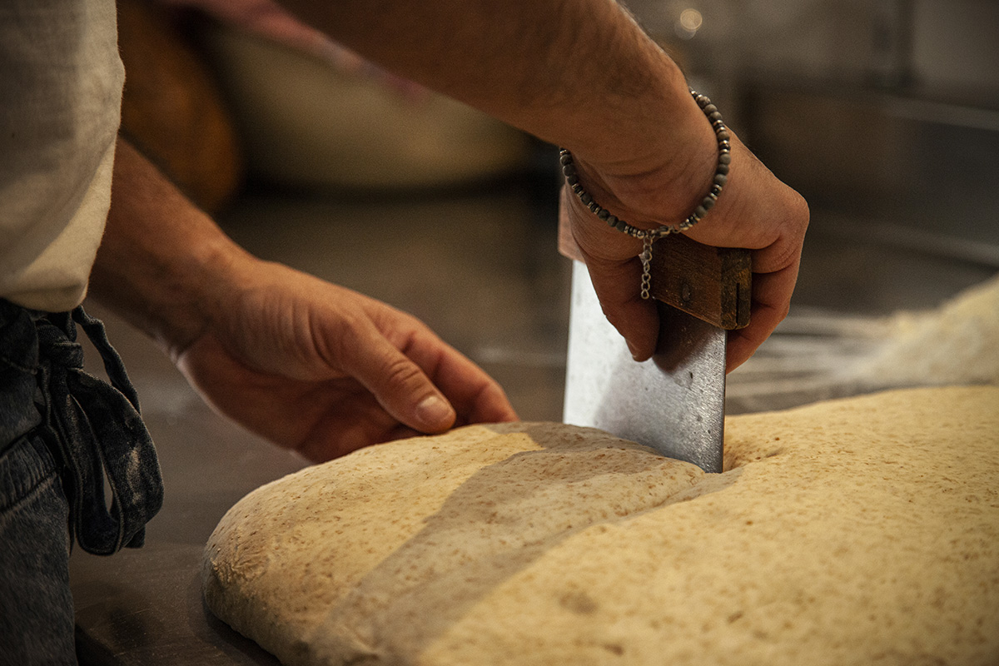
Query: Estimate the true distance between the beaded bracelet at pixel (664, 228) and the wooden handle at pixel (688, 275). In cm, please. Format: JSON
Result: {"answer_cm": 3.7}
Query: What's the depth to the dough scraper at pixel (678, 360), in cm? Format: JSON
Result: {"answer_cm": 69.9}
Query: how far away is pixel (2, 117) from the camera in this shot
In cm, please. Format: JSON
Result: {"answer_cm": 55.0}
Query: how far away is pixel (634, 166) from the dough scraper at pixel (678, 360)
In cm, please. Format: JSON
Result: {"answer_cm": 13.5}
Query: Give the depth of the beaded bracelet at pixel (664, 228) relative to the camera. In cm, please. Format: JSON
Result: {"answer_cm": 64.6}
